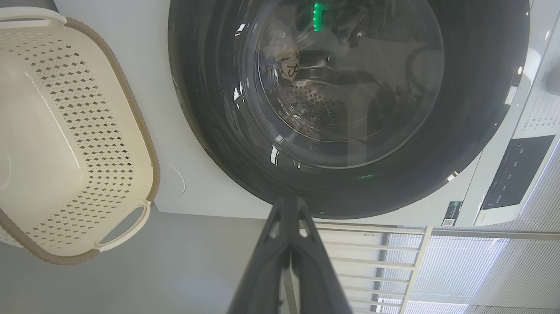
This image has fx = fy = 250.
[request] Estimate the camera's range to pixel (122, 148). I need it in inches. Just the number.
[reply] 17.2
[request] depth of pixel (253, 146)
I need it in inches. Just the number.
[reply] 17.3
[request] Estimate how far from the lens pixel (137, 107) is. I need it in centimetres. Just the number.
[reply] 42.7
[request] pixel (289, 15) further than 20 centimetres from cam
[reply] Yes
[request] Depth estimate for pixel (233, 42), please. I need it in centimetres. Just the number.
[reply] 35.2
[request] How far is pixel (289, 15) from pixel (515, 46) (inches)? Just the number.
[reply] 11.1
